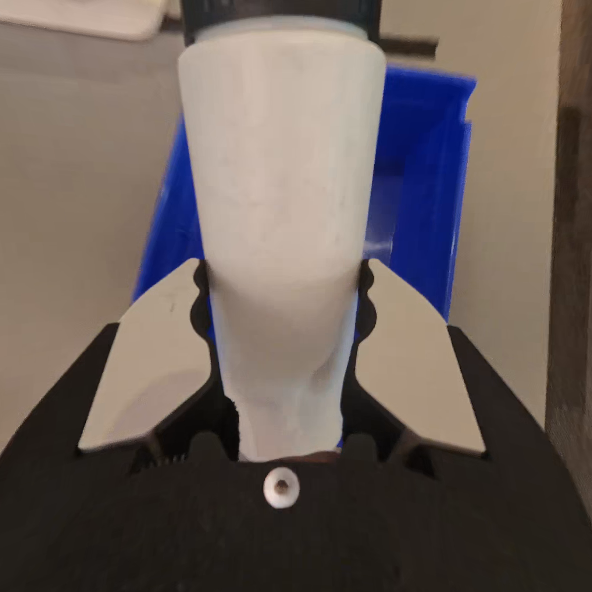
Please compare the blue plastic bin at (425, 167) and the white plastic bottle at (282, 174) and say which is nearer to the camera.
the white plastic bottle
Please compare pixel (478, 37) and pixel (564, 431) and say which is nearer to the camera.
pixel (478, 37)
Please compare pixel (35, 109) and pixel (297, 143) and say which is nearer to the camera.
pixel (297, 143)
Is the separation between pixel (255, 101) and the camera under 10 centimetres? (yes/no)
yes
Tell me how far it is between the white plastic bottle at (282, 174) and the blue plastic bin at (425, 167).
around 23 centimetres
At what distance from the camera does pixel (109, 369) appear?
around 7 centimetres
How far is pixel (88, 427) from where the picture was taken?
around 6 centimetres
